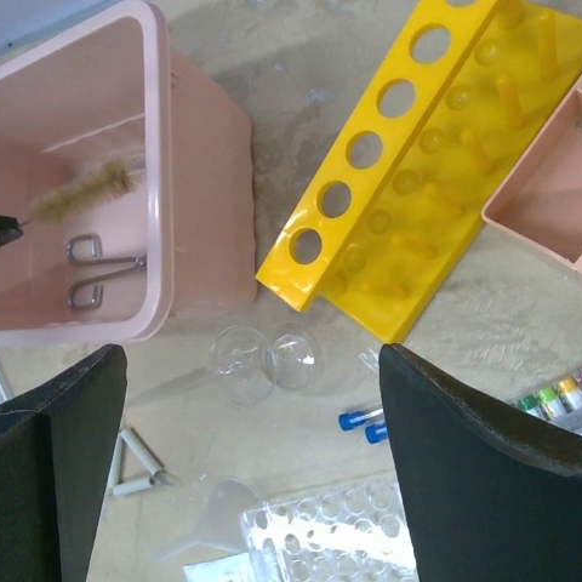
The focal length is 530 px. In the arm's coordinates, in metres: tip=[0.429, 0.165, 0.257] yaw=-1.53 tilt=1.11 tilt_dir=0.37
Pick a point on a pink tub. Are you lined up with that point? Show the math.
Pink tub: at (102, 97)
Where the gripper would land if lowered vertically: (452, 357)
Gap right in the image: about -0.246 m
Gap up in the image: about 0.210 m
Image right, in the arm's axes = (cos(yaw), sin(yaw)) = (cos(-1.53), sin(-1.53)) = (0.041, -0.999)
Image up, in the arm's axes = (-sin(yaw), cos(yaw)) = (0.999, 0.041)
Move = gap right * image right + gap up * image up = -0.246 * (0.041, -0.999) + 0.210 * (0.999, 0.041) = (0.200, 0.254) m
Goal = tip + move = (0.429, 0.165) + (0.200, 0.254) = (0.629, 0.419) m
Length of the move = sqrt(0.200^2 + 0.254^2) = 0.323 m
Lined up (within 0.02 m)? 0.323 >= 0.02, so no
